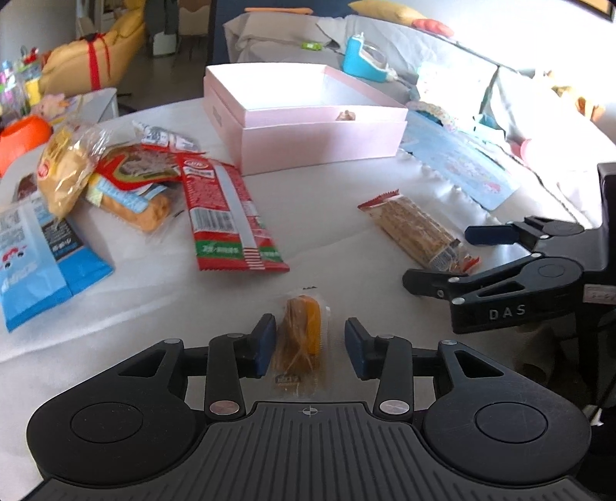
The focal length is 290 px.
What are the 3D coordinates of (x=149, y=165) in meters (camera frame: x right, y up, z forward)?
(-0.132, 0.075, 0.206)

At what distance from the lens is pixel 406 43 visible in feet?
3.408

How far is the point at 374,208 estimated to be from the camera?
0.244 metres

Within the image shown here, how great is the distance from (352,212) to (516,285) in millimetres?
153

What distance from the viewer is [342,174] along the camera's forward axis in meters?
0.286

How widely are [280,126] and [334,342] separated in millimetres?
183

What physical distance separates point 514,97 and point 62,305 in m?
1.176

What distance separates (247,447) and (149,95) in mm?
2378

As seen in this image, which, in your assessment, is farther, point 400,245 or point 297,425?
point 400,245

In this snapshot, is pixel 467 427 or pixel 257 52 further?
pixel 257 52

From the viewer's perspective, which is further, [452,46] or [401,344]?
[452,46]

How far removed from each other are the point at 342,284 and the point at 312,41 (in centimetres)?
169.9

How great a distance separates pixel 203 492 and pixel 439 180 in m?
0.355

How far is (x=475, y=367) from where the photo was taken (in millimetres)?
75

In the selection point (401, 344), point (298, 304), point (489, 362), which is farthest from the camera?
point (298, 304)

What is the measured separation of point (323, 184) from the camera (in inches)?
10.55

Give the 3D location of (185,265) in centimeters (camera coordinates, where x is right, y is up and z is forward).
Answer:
(-8.3, -0.7, 18.3)

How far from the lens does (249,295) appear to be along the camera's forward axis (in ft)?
0.579

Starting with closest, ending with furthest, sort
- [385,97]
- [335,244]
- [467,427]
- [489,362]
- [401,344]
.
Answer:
[467,427]
[489,362]
[401,344]
[335,244]
[385,97]

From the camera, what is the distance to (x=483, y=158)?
23.11 inches

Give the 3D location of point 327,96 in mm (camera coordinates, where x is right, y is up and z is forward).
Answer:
(30, 254, 414)

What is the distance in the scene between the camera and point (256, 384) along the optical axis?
0.138 m

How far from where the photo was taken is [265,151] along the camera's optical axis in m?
0.248
